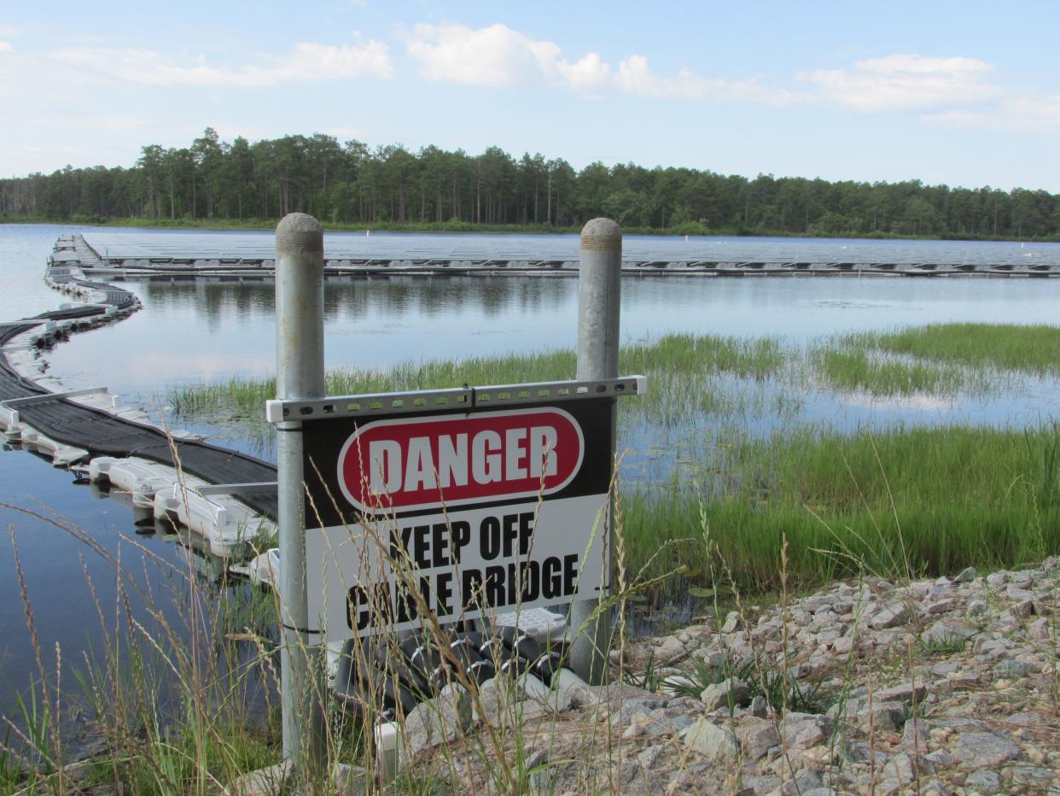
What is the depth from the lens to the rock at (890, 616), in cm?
445.3
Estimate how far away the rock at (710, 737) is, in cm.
256.8
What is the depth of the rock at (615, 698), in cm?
311.5
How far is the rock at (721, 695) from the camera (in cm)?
313.4
